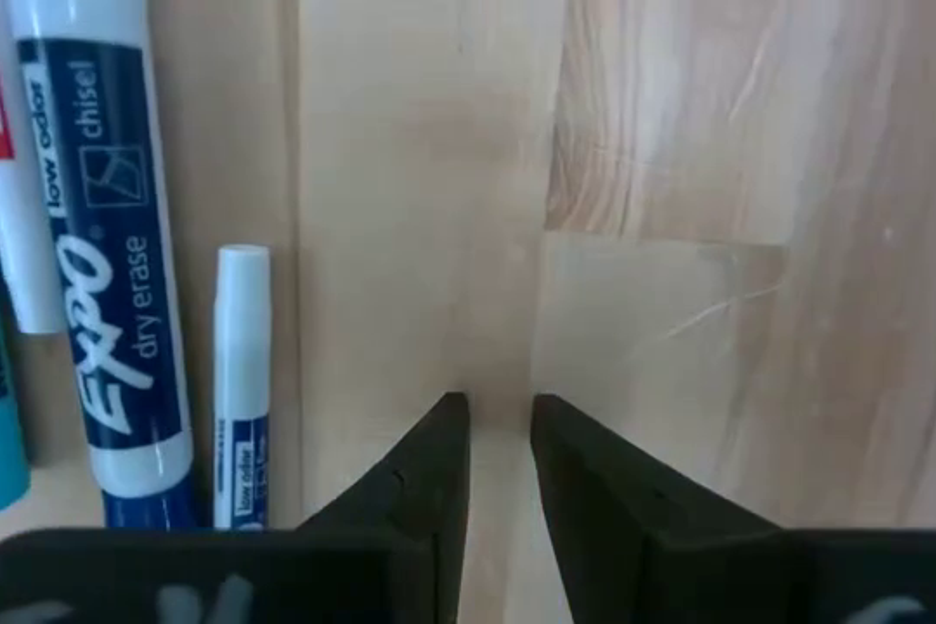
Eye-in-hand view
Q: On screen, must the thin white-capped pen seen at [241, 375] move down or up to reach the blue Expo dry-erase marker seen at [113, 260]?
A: up
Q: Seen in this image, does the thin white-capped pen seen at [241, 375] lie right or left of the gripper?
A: left
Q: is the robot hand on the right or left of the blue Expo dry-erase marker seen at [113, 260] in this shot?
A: right
